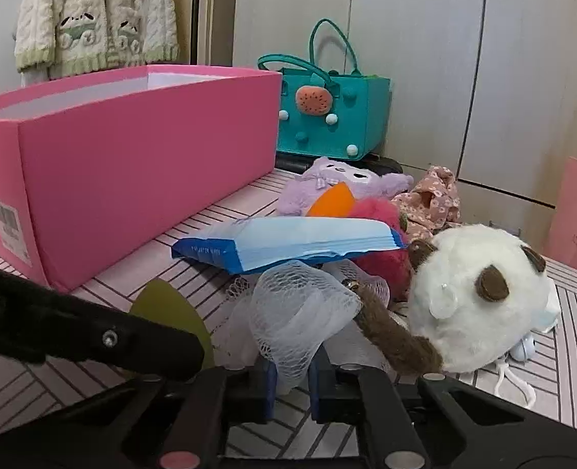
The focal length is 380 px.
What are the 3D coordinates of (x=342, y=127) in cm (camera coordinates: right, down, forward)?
(12.3, -24.9, 85.3)

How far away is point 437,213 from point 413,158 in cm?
80.4

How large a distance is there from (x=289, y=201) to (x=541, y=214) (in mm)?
928

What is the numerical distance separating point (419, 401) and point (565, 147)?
1.049 m

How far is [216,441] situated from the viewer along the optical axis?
0.062 m

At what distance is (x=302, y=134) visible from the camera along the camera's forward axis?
2.936 ft

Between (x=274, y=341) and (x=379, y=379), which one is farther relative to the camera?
(x=274, y=341)

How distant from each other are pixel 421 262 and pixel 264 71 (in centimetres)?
28.6

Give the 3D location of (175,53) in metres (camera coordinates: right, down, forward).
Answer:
(-0.377, -0.613, 1.147)

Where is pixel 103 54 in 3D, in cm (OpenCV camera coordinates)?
(-55.5, -55.5, 96.7)

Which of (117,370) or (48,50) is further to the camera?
(48,50)

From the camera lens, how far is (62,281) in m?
0.201

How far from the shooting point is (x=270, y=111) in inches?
14.71

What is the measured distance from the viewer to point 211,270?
0.246 meters

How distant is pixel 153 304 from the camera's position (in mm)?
144

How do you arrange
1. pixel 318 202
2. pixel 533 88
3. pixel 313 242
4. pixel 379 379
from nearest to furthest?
pixel 379 379, pixel 313 242, pixel 318 202, pixel 533 88

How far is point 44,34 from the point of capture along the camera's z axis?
0.798 m

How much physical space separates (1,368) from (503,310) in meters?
0.250

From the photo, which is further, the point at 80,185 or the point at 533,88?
the point at 533,88

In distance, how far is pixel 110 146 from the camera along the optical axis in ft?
0.682

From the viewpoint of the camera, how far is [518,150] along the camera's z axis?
0.868m

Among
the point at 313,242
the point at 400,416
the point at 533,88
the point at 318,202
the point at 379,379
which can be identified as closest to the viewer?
the point at 400,416

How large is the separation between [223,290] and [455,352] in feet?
0.453
